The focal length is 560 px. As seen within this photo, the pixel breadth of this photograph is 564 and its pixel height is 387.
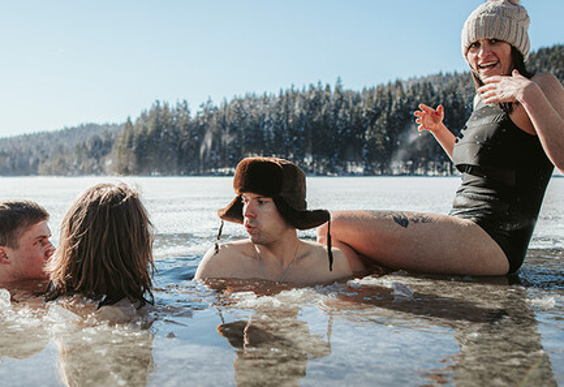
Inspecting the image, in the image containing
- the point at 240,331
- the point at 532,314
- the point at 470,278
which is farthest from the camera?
the point at 470,278

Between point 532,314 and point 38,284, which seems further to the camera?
point 38,284

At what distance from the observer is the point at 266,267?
3760 millimetres

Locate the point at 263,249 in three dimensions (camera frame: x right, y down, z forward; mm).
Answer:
(-130, 378, 3774)

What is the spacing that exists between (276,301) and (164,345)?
3.16 ft

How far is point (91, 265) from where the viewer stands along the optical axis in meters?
2.79

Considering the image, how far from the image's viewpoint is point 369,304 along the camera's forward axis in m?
2.96

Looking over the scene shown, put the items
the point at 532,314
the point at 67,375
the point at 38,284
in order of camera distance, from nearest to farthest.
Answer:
the point at 67,375 → the point at 532,314 → the point at 38,284

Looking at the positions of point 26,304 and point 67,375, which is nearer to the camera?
point 67,375

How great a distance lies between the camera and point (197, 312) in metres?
2.73

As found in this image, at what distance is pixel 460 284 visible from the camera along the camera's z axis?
363 centimetres

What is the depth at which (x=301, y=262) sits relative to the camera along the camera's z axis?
3745 millimetres

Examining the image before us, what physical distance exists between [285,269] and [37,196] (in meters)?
14.5

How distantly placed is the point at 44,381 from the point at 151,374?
1.07 feet

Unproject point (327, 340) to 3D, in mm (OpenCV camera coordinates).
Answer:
(171, 569, 2203)

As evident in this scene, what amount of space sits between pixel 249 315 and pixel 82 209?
1.03m

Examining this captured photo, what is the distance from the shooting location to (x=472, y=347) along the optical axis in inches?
84.6

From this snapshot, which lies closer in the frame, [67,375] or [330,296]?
[67,375]

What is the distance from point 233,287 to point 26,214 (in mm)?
1404

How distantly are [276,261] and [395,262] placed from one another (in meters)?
0.91

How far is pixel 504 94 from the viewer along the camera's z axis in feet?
10.9

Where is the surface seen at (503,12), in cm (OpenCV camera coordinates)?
(144, -119, 378)

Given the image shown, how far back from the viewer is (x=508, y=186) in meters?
3.75
